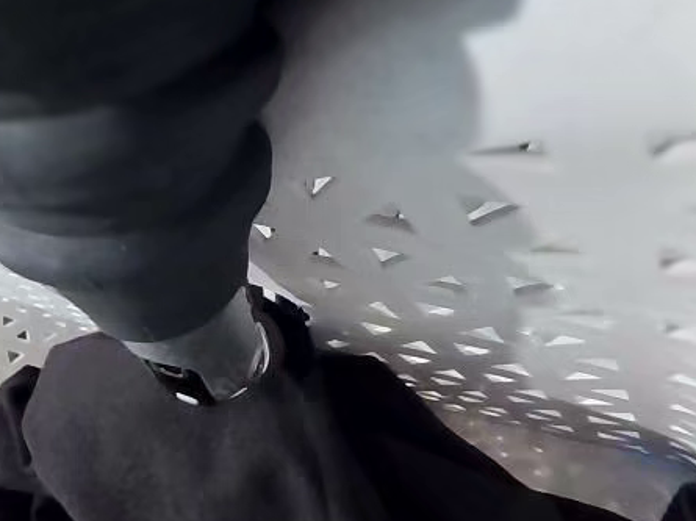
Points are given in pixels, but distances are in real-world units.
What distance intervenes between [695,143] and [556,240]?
23 mm

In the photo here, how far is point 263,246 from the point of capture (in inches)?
3.93

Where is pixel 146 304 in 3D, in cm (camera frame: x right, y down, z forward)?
(-2.9, 0.6, 6.5)

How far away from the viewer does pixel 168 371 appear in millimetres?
87

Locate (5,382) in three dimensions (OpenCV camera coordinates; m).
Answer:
(-0.134, 0.048, 0.170)

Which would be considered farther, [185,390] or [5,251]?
[185,390]

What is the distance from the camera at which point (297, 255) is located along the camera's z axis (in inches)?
3.92

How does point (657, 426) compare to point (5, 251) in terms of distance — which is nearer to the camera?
point (5, 251)

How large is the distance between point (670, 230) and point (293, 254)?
0.06 meters

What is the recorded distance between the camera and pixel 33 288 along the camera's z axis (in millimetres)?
169

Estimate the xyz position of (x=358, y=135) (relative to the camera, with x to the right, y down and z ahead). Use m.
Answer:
(0.001, -0.017, 0.064)

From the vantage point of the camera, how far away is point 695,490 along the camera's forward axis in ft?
0.43

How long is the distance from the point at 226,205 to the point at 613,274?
61 mm

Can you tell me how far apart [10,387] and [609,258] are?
195 mm

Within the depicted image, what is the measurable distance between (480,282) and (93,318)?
6.8 centimetres

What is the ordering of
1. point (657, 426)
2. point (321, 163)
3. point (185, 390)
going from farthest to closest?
point (657, 426), point (185, 390), point (321, 163)

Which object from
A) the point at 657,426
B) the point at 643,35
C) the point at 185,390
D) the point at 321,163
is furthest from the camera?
the point at 657,426

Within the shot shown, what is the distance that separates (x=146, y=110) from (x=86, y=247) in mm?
21

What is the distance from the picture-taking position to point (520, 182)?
0.216 feet

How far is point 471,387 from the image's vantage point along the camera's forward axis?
5.78 inches

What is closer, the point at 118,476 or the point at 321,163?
the point at 321,163

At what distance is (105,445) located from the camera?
116 mm

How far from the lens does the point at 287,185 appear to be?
3.08 inches
